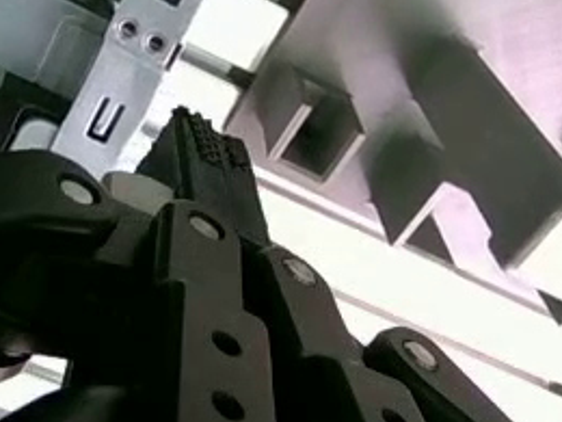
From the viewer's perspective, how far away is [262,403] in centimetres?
9.0

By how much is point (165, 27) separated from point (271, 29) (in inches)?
7.42

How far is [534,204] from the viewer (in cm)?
27.2

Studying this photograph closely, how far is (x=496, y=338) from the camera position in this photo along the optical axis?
480mm

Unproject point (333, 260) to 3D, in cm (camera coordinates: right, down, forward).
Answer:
(2.5, 2.5, 44.2)

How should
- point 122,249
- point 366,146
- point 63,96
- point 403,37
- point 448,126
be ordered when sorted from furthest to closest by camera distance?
point 366,146 > point 403,37 > point 448,126 > point 63,96 > point 122,249

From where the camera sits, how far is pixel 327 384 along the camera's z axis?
10.5 centimetres

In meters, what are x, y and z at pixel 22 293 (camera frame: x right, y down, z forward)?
(-0.034, 0.011, 0.110)

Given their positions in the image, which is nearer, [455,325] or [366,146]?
[366,146]

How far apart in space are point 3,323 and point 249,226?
0.045 m

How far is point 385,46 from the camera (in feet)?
1.238

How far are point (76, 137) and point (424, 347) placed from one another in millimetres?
106

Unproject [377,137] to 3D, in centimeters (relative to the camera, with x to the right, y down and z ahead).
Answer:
(4.2, -3.3, 40.0)

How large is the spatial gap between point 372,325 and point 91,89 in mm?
297

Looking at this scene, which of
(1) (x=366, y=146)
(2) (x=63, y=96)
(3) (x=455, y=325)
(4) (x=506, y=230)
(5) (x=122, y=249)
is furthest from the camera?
(3) (x=455, y=325)

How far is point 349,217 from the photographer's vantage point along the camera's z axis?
43.0cm

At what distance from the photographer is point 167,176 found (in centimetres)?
15.2

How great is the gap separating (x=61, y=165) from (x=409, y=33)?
0.278 m

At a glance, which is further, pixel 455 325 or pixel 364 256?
pixel 455 325

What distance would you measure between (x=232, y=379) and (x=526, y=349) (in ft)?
1.379

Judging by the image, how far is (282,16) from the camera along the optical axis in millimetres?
370

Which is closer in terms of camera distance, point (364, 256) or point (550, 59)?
point (550, 59)

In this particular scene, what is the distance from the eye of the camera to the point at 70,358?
0.366ft
